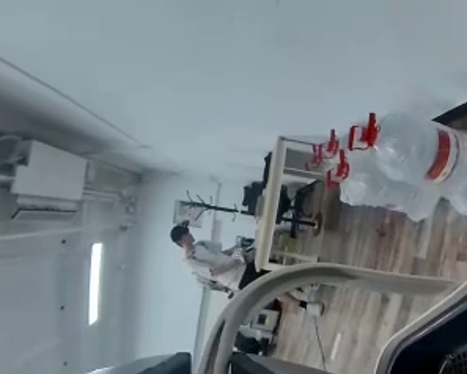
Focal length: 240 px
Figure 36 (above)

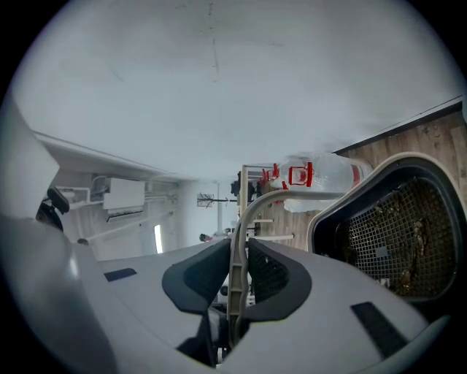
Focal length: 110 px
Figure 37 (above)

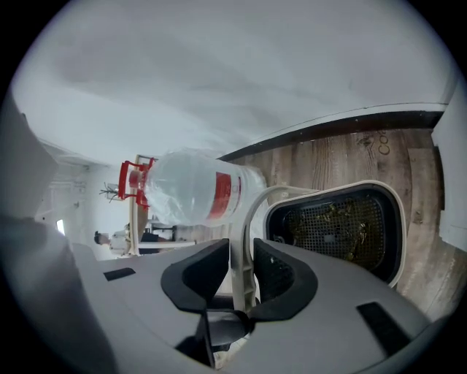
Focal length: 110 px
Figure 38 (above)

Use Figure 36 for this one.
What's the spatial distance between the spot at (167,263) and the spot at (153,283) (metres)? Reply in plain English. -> Around 0.38 m, point to point.
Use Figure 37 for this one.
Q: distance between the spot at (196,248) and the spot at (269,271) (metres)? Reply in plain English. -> It comes to 0.06 m.
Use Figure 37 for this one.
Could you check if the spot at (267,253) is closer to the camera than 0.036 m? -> no
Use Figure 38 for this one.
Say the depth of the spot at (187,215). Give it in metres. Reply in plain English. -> It's about 0.31 m away.
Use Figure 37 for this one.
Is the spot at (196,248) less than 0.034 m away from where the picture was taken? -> no
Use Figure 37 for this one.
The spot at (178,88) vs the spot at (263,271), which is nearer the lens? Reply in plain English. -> It looks like the spot at (263,271) is nearer.
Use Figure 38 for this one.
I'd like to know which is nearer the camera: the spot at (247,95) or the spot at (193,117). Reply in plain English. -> The spot at (247,95) is closer.
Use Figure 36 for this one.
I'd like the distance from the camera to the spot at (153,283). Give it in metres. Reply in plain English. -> 3.09 m from the camera.
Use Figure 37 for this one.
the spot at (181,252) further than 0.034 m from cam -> yes
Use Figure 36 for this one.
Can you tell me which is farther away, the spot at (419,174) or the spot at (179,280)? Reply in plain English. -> It would be the spot at (179,280).
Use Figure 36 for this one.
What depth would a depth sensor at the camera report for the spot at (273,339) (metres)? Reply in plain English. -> Estimated at 2.63 m.
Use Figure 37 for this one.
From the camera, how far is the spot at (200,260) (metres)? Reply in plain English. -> I'd say 0.07 m.
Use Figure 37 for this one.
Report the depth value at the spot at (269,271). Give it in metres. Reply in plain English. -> The camera is 0.07 m from the spot at (269,271).
